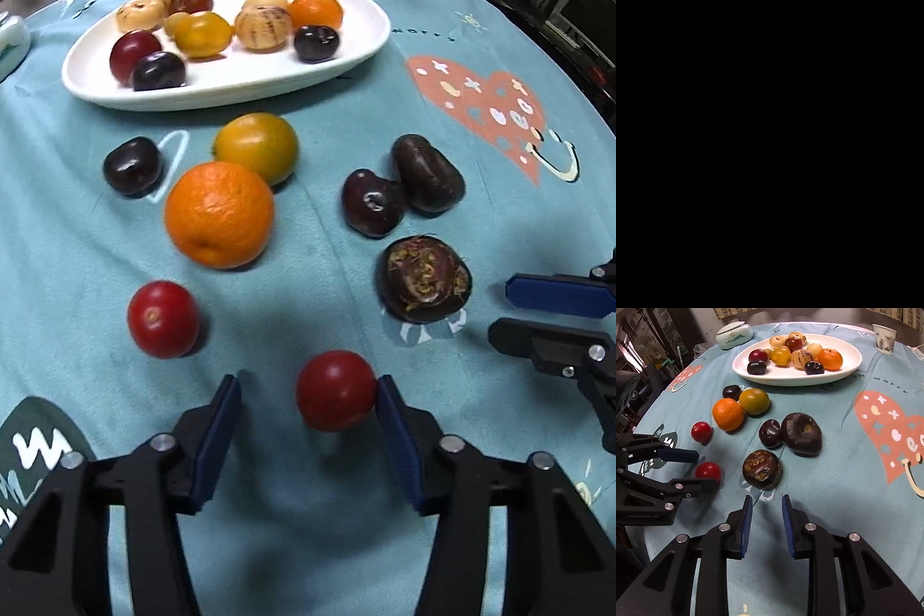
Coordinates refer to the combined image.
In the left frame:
Grasp planning: width of the red tomato at (335, 390)? Reply in plain English.
Probably around 3.1 cm.
distance camera the dark scarred fruit at (425, 286)
Reply in plain English.
It's 12.8 cm away.
What is the distance between the camera and the red tomato at (335, 390)? Reply in plain English.
It's about 10.9 cm away.
What's the camera's distance to the white plate at (107, 79)? Reply in plain English.
Its depth is about 16.2 cm.
What depth does the camera see the yellow-green fruit at (257, 146) at? Reply in plain English.
Looks like 12.8 cm.
